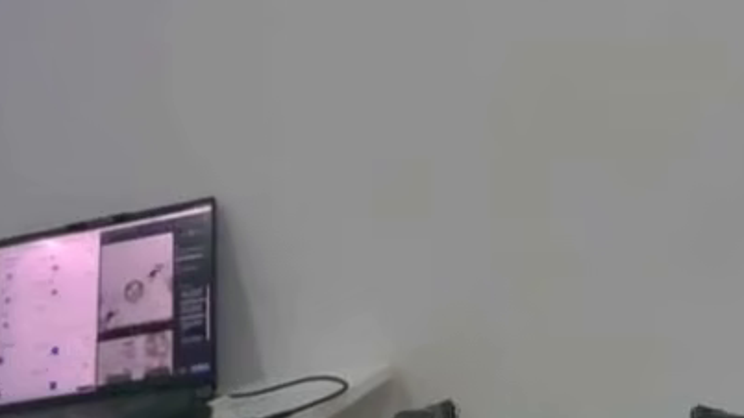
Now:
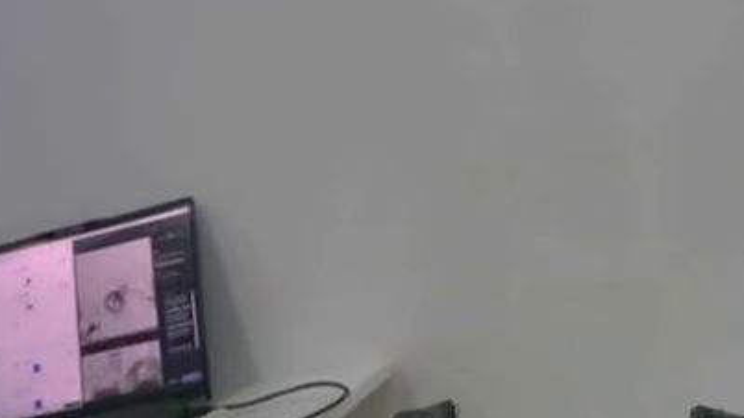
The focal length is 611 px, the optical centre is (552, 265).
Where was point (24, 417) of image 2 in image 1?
[39, 397]
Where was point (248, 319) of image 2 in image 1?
[259, 315]
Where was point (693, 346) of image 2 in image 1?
[685, 365]
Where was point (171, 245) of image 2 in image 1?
[191, 241]
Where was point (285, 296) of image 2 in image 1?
[296, 296]
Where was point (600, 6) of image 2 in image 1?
[611, 36]
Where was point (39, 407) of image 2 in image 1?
[54, 389]
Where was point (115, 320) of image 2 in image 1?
[133, 309]
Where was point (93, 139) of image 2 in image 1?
[128, 138]
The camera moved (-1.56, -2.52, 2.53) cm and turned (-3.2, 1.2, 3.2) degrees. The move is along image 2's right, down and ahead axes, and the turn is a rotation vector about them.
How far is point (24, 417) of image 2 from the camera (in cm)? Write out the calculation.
In image 1: (39, 397)
Lens distortion: too large to triangulate
Depth by eye ≈ 76.8 cm
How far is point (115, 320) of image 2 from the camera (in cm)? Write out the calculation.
In image 1: (133, 309)
Lens distortion: small
With the camera's turn undone = (133, 309) rotated by (3.2, -1.2, -3.2) degrees = (118, 299)
Shift in y = 299 − 320 = -21 px
Pixels from centre = 299 − 265 = 34 px
Depth = (focal length × move down − pixels from centre × move ahead) ÷ shift = (611 × (-2.52) − 34 × 2.53) ÷ (-21) = (-1539.72 − 86.02) ÷ (-21) = -1625.74 ÷ (-21) = 77.4 cm
